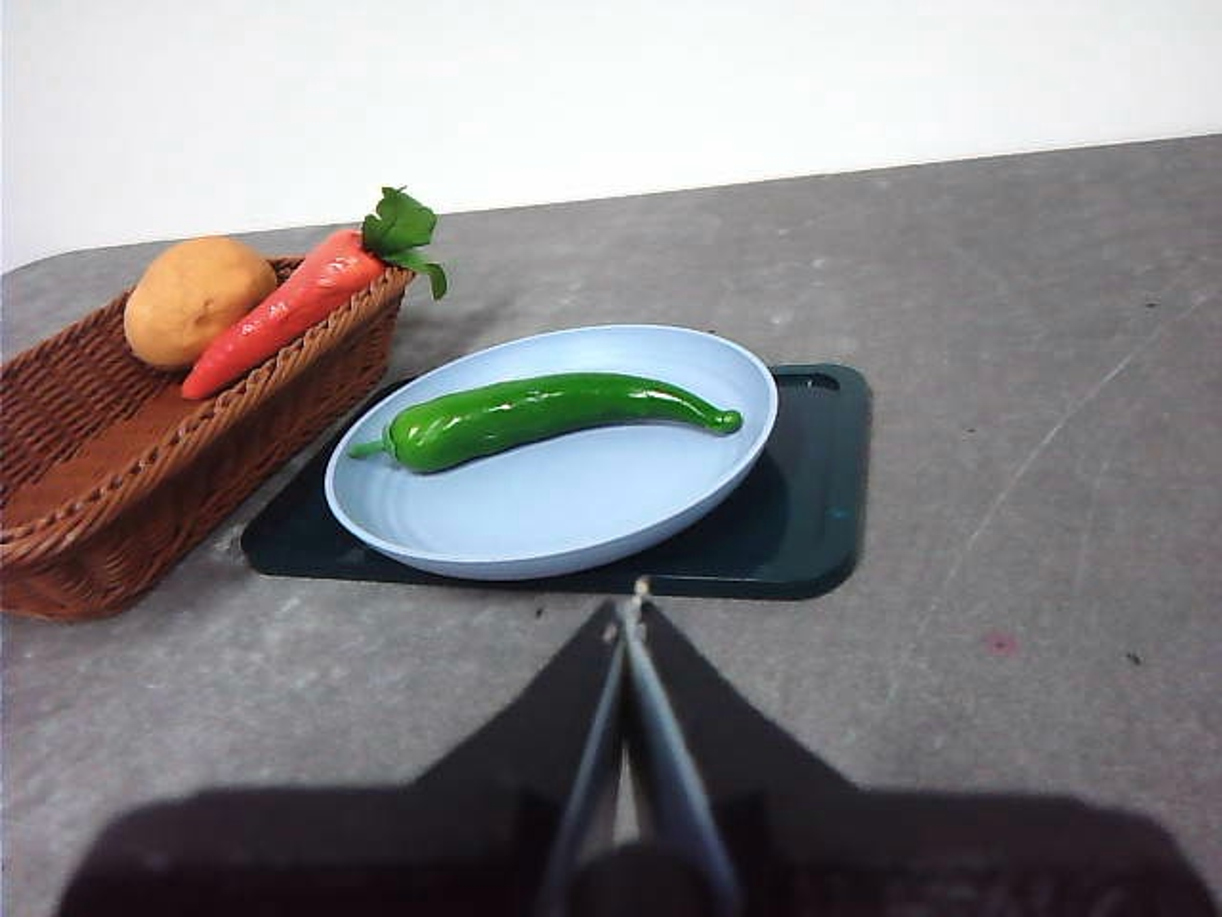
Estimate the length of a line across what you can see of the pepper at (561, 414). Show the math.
True size ~ 14.3 cm
Opposite edges: (382, 437), (695, 397)
Size in pixels = sqrt((695 - 382)**2 + (437 - 397)**2) = 316 px
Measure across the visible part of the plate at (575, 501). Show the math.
True size ~ 18.8 cm
Opposite edges: (331, 509), (776, 398)
Size in pixels = sqrt((776 - 331)**2 + (509 - 398)**2) = 459 px
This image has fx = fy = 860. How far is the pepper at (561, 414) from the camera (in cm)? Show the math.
Depth = focal length * true size / size in pixels = 860 * 14.3 / 316 = 38.9 cm
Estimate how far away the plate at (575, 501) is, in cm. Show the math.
Depth = focal length * true size / size in pixels = 860 * 18.8 / 459 = 35.2 cm
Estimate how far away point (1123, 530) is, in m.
0.303
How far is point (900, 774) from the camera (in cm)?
24.0
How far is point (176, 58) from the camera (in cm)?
75.8
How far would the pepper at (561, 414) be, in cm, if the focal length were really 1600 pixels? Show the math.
Depth = focal length * true size / size in pixels = 1600 * 14.3 / 316 = 72.4 cm
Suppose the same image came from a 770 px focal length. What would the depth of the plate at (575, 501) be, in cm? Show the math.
Depth = focal length * true size / size in pixels = 770 * 18.8 / 459 = 31.5 cm
